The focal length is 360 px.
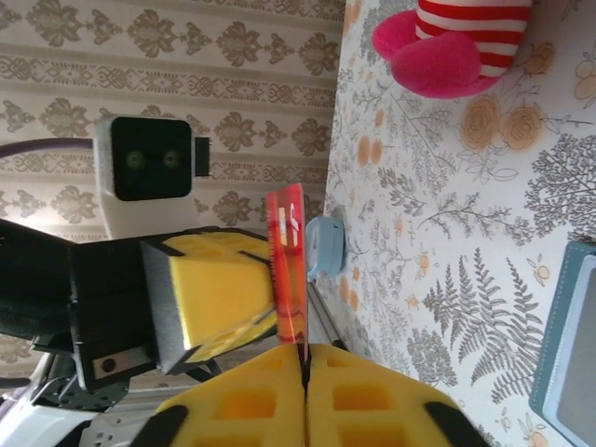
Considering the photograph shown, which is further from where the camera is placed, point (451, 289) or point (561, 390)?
point (451, 289)

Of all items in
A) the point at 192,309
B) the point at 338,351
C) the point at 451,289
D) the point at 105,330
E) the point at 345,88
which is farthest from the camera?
the point at 345,88

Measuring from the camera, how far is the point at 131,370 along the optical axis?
173 mm

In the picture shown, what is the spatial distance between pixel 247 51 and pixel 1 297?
519 mm

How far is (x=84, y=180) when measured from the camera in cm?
60.8

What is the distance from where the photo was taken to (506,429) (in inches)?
9.27

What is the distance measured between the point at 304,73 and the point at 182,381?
2.074 ft

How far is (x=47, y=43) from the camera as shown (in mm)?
537

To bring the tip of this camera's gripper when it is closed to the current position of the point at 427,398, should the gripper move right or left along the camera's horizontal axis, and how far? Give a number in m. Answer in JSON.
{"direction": "right", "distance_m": 0.021}

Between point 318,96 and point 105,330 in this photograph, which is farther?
point 318,96

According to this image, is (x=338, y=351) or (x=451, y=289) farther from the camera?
(x=451, y=289)

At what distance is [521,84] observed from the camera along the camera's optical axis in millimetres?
227

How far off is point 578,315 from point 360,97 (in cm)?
37.6

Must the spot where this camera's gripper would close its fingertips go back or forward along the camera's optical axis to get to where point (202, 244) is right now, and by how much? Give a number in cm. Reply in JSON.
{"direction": "forward", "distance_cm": 6.3}

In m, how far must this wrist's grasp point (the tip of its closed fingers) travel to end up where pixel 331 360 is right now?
0.015

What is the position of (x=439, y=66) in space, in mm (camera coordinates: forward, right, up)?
(198, 76, 86)

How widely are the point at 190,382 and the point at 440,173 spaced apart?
2.118 feet

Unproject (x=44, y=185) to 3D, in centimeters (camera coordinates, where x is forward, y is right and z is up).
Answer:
(59.7, -42.6, 6.2)

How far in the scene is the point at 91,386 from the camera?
163 mm

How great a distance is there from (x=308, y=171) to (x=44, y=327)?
516 mm

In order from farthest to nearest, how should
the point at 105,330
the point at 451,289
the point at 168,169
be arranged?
1. the point at 451,289
2. the point at 168,169
3. the point at 105,330

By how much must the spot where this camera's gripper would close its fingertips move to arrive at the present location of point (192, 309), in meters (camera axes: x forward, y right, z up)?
(0.038, -0.040, 0.004)

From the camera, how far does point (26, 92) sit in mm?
551

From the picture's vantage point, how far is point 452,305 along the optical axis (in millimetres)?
292

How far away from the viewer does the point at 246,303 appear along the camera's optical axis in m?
0.128

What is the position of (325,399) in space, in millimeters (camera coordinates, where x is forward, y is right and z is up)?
(64, 4, -31)

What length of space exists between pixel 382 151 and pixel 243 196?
32.5 centimetres
